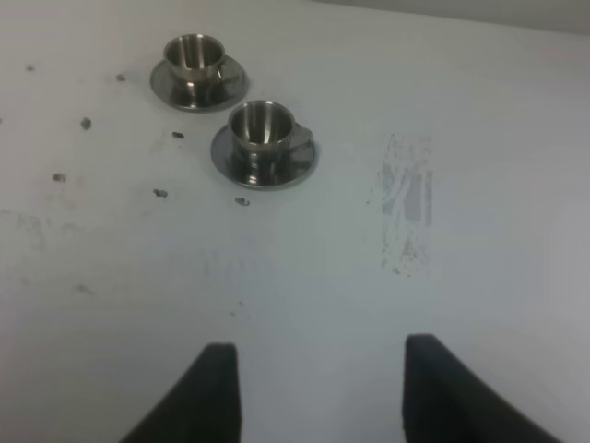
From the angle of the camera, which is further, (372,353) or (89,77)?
(89,77)

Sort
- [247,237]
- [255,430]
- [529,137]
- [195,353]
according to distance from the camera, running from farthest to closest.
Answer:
[529,137]
[247,237]
[195,353]
[255,430]

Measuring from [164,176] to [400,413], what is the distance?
0.278m

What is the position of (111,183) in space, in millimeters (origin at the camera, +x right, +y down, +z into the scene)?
(-158, -36, 483)

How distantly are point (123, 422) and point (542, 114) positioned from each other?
1.593ft

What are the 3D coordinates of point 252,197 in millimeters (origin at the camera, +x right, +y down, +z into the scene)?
(-36, -24, 482)

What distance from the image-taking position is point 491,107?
1.897 feet

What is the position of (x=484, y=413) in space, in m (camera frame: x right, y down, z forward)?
(0.029, 0.028, 0.084)

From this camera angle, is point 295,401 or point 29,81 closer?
point 295,401

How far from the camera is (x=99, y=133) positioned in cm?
52.3

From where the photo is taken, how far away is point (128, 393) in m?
0.365

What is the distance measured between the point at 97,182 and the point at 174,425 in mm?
432

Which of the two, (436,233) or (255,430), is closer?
(255,430)

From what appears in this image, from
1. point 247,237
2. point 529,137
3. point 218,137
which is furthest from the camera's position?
point 529,137

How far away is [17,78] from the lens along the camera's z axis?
567 mm

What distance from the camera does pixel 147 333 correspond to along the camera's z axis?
394 mm

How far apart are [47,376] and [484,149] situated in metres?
0.420

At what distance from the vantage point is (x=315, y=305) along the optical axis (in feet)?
1.360

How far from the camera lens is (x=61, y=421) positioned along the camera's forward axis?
352 mm

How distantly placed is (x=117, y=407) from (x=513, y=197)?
366 millimetres

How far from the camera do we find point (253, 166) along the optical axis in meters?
0.483

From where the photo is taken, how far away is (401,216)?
476 millimetres

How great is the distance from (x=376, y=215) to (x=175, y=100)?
0.231 meters
